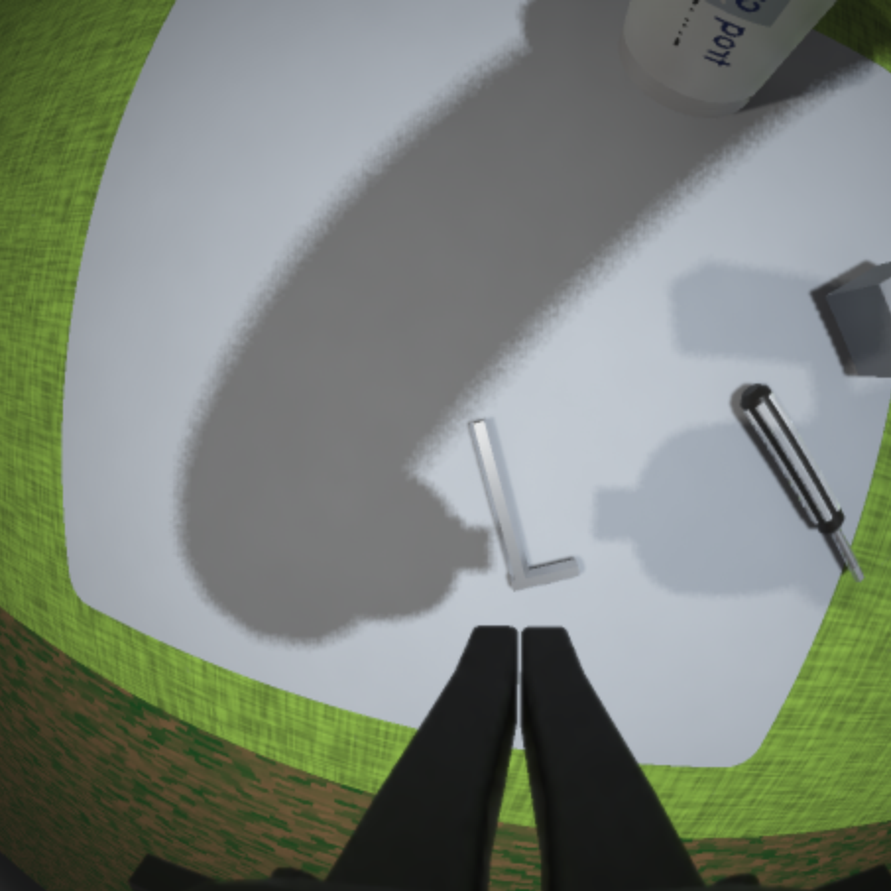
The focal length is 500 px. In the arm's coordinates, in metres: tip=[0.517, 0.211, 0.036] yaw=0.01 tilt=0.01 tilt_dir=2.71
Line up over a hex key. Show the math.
Hex key: at (508, 518)
Spot straight below the gripper: (522, 521)
Offset right in the image ≈ -0.006 m
Offset up in the image ≈ 0.004 m
Image right, in the arm's axes = (cos(yaw), sin(yaw)) = (cos(0.01), sin(0.01)) = (1.000, 0.010)
Image up, in the arm's axes = (-sin(yaw), cos(yaw)) = (-0.010, 1.000)
Move = offset right · image right + offset up · image up = -0.006 · (1.000, 0.010) + 0.004 · (-0.010, 1.000) = (-0.006, 0.004) m
New position = tip + move = (0.517, 0.211) + (-0.006, 0.004) = (0.511, 0.215) m
Distance to move = √((-0.006)² + 0.004²) = 0.007 m
Already lined up (within 0.02 m)? 0.007 < 0.02, so yes
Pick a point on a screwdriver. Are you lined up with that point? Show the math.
Screwdriver: at (797, 467)
Spot straight below the gripper: (522, 521)
Offset right in the image ≈ 0.115 m
Offset up in the image ≈ 0.027 m
Image right, in the arm's axes = (cos(yaw), sin(yaw)) = (cos(0.01), sin(0.01)) = (1.000, 0.010)
Image up, in the arm's axes = (-sin(yaw), cos(yaw)) = (-0.010, 1.000)
Move = offset right · image right + offset up · image up = 0.115 · (1.000, 0.010) + 0.027 · (-0.010, 1.000) = (0.115, 0.028) m
New position = tip + move = (0.517, 0.211) + (0.115, 0.028) = (0.632, 0.239) m
Distance to move = √(0.115² + 0.028²) = 0.118 m
Lined up (within 0.02 m)? 0.118 ≥ 0.02, so no
